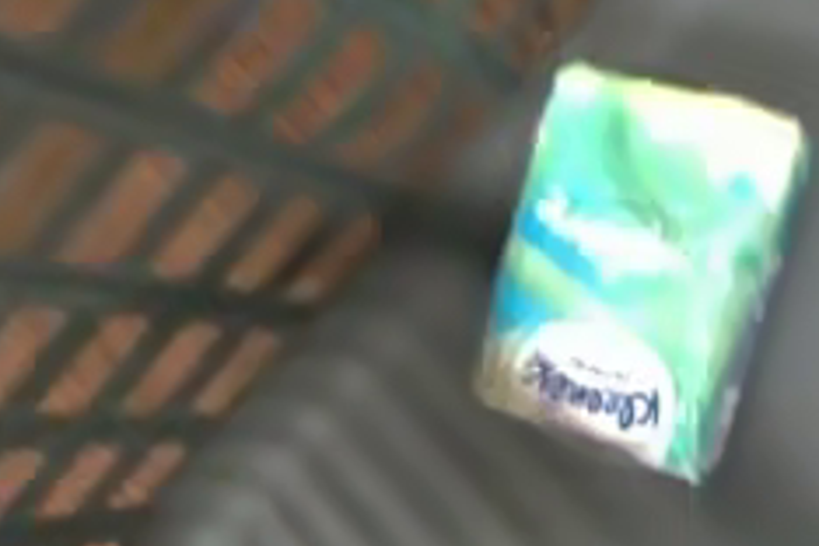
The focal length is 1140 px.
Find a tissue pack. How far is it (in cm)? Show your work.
Location: (649, 271)
Edge pixels: (586, 437), (690, 88)
Apparent size = sqrt((690 - 586)^2 + (437 - 88)^2) = 364 px
Real size: about 7.4 cm
Depth = focal length * real size / apparent size = 1140 * 7.4 / 364 = 23.2 cm
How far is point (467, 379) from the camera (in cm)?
26.6
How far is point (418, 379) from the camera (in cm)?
27.0
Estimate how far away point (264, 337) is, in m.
0.254
